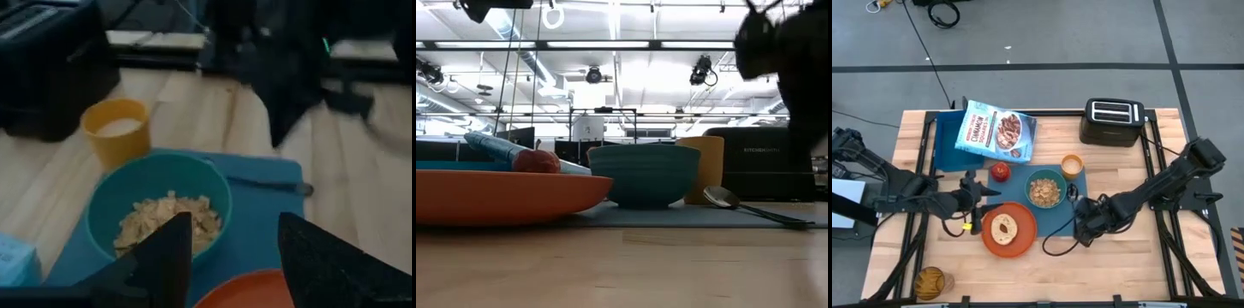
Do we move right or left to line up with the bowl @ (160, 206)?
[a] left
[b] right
[a] left
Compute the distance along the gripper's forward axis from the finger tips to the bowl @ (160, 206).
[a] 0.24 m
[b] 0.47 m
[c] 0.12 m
[a] 0.24 m
